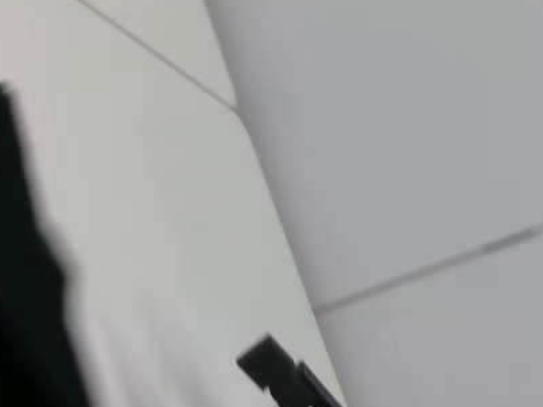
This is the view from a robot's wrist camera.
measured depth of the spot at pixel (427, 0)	721 millimetres
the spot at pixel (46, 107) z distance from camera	386 millimetres
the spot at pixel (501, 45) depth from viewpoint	700 millimetres
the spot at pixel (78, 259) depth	355 millimetres
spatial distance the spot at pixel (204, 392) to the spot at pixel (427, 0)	436 millimetres
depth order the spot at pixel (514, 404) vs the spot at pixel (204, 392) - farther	The spot at pixel (514, 404)
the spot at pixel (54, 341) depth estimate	304 millimetres
